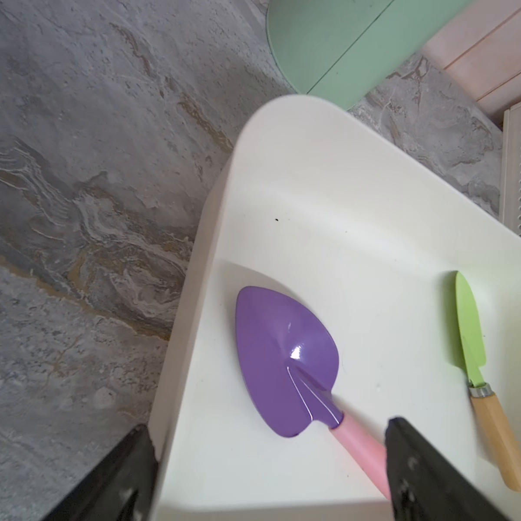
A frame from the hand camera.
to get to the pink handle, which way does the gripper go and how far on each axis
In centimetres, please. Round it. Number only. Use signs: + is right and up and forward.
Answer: [+6, -10, +6]
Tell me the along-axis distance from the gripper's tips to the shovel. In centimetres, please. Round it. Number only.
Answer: 8
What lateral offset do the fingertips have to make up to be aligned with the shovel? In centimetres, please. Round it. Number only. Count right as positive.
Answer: +1
